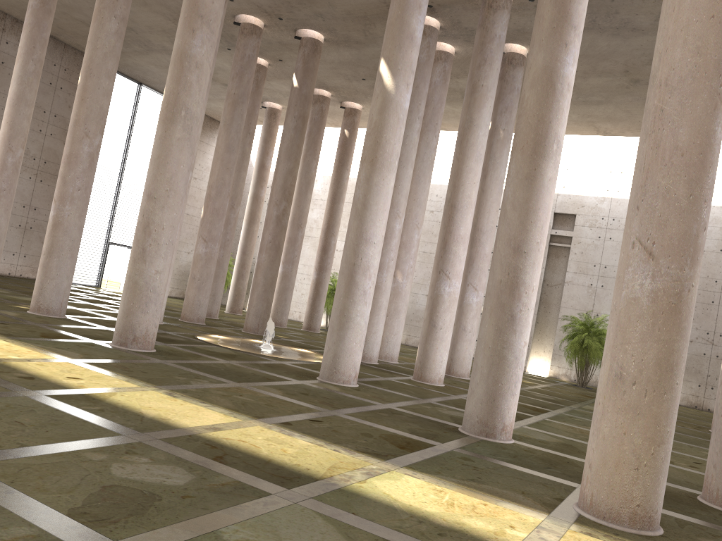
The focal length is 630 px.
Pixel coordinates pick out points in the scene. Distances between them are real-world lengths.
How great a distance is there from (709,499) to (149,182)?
10.7m

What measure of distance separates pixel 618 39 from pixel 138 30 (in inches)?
690

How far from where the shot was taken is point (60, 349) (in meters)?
10.5

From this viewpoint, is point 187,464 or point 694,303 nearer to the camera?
point 187,464

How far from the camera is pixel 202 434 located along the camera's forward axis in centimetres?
676

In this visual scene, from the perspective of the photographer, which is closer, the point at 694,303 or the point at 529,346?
the point at 694,303

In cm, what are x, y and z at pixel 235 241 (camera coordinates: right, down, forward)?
(-744, -174, 3719)

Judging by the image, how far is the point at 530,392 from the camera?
18.7m

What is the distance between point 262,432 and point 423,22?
9.60m

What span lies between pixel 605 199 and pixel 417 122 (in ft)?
41.4

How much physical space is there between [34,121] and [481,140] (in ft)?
67.0

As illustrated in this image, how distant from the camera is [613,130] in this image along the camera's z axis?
25526 mm

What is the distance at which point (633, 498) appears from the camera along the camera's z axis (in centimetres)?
619

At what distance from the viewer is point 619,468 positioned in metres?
6.26

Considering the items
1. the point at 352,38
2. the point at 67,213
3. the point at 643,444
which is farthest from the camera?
the point at 352,38

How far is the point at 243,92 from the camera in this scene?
831 inches

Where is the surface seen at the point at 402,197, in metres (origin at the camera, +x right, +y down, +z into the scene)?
(1.25, -2.18, 18.64)

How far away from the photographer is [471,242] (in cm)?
1942

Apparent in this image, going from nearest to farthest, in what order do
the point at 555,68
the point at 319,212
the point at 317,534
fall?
the point at 317,534 → the point at 555,68 → the point at 319,212

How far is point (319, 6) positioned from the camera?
765 inches

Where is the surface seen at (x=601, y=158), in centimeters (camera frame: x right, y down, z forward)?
(1068, -500, 2781)

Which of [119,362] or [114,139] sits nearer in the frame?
[119,362]

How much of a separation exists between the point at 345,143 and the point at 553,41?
739 inches
